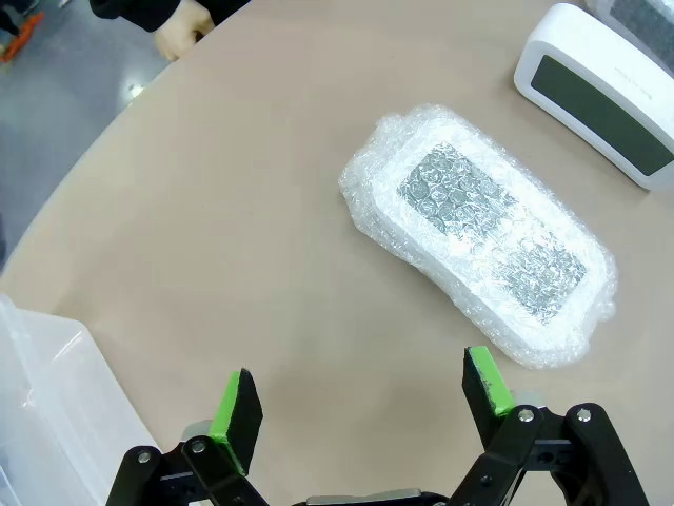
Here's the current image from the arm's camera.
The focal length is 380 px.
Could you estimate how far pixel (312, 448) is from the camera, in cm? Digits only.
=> 24.2
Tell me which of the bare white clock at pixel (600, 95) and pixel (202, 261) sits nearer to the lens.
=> bare white clock at pixel (600, 95)
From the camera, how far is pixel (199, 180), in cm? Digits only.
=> 28.0
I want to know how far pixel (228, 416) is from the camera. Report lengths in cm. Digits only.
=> 10.8
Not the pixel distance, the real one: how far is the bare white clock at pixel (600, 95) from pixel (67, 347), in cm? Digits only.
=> 40.3
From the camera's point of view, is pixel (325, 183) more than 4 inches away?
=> yes
